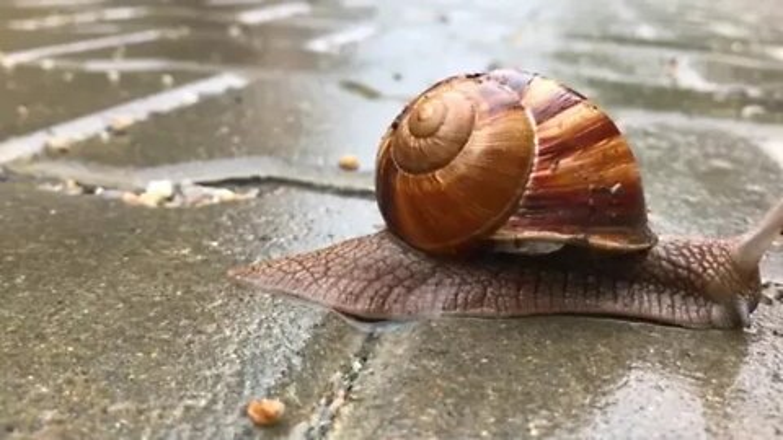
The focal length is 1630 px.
Relative to the camera, point (511, 307) sits at a depth of 225 millimeters.
The brown striped shell near (509, 168) is at a depth of 228 millimeters.
Looking through the camera, point (695, 330) is about 222 millimeters away.
The estimated depth of point (296, 289) from the camera is 229 millimeters.
Point (496, 132) is at a depth of 231 millimeters.
